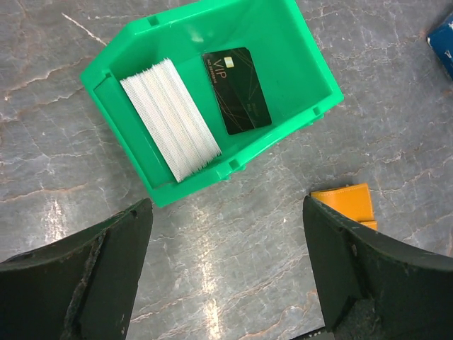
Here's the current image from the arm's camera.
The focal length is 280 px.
If the robot turns its camera a little to the right, does the green bin at (311, 78) move toward the middle of the view?

yes

Suppose another picture is butted against this photo's right edge. Is the green bin at (311, 78) nearer that shared border than the opposite edge?

yes

